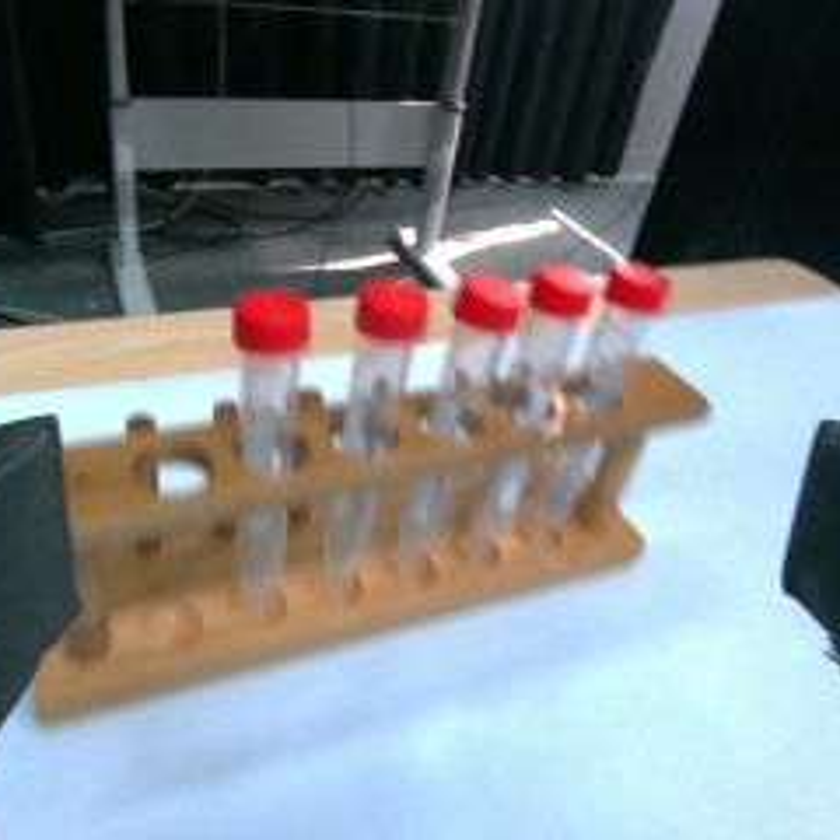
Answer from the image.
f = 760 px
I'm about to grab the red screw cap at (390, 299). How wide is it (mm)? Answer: The physical width of the red screw cap at (390, 299) comes out to 18 millimeters.
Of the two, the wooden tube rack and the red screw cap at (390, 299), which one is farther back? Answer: Given the wooden tube rack and the red screw cap at (390, 299), the farther one from the lens is the wooden tube rack.
